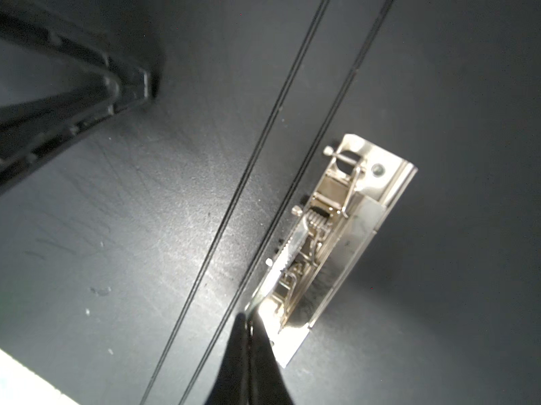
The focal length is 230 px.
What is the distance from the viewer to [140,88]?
86 mm

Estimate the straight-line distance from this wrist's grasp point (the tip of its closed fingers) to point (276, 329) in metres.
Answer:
0.018

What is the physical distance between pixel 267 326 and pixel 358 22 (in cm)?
12.1

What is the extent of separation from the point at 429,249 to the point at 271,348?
0.233 ft

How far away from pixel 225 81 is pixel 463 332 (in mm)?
136

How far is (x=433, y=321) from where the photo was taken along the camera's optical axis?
0.102m

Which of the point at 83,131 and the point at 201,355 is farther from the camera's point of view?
the point at 201,355

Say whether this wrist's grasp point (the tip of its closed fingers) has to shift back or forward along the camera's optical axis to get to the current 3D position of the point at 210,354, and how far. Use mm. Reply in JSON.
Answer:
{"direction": "forward", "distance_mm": 23}

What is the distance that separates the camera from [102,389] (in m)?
0.132

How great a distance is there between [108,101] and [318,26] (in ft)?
0.270

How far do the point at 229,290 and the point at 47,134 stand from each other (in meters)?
0.089

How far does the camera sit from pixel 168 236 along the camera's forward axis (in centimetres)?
10.7

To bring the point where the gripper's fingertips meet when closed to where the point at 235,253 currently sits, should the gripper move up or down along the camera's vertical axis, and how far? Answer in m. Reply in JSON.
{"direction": "up", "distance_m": 0.026}

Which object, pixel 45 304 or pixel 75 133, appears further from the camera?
pixel 45 304

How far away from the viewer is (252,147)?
0.095 meters

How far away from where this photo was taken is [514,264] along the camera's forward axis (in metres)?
0.094

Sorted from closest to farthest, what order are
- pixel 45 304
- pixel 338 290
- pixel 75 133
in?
pixel 75 133 → pixel 338 290 → pixel 45 304

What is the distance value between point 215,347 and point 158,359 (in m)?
0.036

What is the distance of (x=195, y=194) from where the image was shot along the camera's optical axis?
0.333 feet

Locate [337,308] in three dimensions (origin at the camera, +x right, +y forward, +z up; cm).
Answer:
(2.9, 10.5, -4.4)

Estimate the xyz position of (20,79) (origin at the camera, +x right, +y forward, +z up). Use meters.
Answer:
(-0.122, 0.099, 0.056)

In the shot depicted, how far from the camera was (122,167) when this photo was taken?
10.3cm

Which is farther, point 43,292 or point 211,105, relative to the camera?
point 43,292

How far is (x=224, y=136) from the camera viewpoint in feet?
0.312

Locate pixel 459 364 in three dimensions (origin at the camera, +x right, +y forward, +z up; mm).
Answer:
(78, 104, -63)

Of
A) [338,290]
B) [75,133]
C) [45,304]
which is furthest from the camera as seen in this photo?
[45,304]

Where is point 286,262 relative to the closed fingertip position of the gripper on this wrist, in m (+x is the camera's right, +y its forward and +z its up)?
(0.016, 0.002, 0.025)
